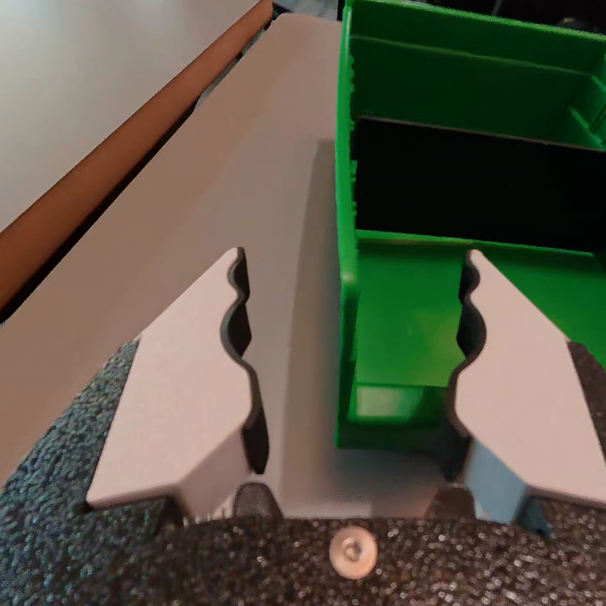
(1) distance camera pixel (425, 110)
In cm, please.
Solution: 31.2 centimetres.
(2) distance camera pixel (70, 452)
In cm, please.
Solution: 7.4 centimetres.
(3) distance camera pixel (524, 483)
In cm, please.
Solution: 5.8 centimetres.
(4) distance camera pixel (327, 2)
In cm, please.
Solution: 295.6 centimetres.
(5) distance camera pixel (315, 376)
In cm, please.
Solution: 19.3 centimetres.
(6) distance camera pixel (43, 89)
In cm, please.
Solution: 30.6 centimetres.
